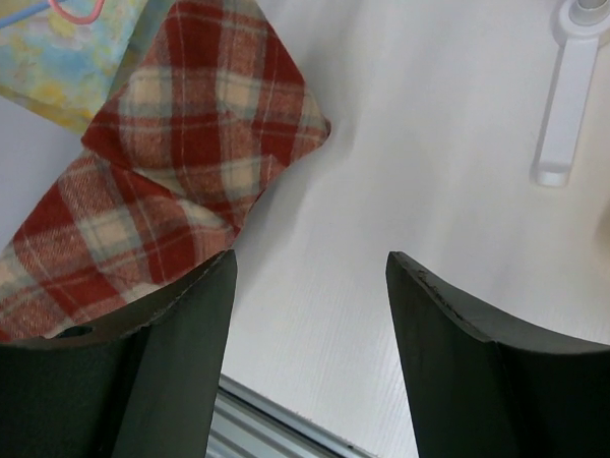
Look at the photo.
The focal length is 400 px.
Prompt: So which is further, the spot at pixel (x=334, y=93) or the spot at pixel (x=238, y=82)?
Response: spot at pixel (x=334, y=93)

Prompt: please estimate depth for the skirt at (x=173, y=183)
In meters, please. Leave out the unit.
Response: 0.395

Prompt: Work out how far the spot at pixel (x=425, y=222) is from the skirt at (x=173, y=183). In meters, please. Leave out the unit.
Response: 0.270

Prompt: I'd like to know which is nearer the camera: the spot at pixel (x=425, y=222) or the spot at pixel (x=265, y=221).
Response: spot at pixel (x=425, y=222)

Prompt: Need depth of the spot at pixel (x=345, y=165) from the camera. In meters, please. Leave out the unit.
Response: 0.502

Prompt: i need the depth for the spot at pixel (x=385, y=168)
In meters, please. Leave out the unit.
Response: 0.479

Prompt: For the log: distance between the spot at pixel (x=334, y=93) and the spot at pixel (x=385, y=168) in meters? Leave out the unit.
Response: 0.130

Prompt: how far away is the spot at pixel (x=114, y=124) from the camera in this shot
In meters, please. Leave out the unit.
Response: 0.349

